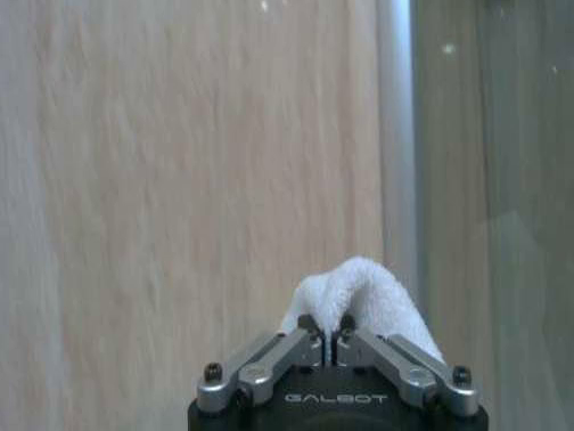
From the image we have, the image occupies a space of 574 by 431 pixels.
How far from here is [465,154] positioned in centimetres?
35.8

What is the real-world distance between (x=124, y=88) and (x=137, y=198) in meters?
0.04

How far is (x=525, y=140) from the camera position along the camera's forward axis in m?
0.35

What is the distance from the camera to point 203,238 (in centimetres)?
21.5

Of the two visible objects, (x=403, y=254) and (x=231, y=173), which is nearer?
(x=231, y=173)

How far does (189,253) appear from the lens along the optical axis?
0.685ft

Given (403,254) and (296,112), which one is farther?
(403,254)

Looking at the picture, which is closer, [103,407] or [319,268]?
[103,407]

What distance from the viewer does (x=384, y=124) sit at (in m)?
0.39

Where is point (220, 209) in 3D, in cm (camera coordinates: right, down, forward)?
(-4.0, -0.3, 22.5)

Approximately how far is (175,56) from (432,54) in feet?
0.98

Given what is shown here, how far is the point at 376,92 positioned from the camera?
37.9 centimetres

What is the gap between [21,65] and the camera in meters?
0.15

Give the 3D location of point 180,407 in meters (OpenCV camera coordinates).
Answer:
(-0.057, 0.077, 0.204)

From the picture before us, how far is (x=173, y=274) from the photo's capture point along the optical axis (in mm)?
201

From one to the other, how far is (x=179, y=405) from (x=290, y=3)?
0.22 meters

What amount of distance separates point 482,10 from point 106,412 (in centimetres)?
39.6
